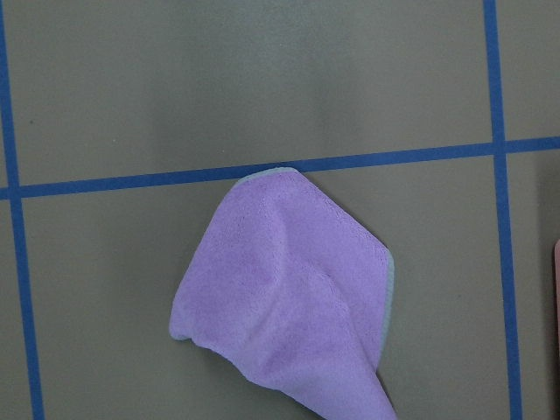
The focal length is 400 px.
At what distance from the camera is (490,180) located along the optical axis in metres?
0.33

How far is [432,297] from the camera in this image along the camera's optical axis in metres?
0.33

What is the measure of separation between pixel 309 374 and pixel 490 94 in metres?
0.26

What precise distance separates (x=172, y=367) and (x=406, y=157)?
26.2cm

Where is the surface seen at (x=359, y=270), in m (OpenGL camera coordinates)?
(0.063, -0.050, -0.324)

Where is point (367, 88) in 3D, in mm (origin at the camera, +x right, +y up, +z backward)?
(70, 98, -329)

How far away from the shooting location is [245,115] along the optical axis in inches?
13.09

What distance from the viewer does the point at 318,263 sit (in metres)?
0.32

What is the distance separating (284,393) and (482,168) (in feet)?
0.78

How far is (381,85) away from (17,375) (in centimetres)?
39.2

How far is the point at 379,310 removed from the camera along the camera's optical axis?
1.081ft

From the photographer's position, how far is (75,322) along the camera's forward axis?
342 mm

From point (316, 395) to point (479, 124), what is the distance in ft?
0.82

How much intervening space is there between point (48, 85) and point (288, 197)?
22.0 cm

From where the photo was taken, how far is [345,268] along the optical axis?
325 millimetres

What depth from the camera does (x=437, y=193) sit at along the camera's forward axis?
1.085ft

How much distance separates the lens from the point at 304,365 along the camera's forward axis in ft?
0.98

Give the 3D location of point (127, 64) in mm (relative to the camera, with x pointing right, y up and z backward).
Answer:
(-126, 119, -333)
